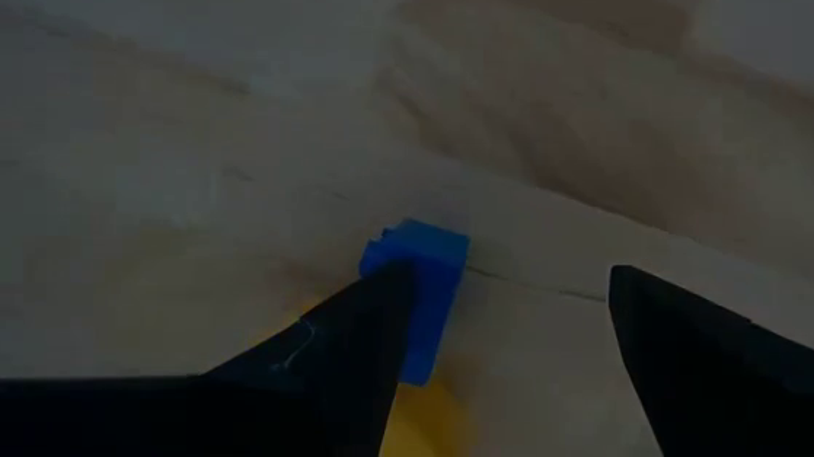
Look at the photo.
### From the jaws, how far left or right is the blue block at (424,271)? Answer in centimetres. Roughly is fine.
left by 2 centimetres

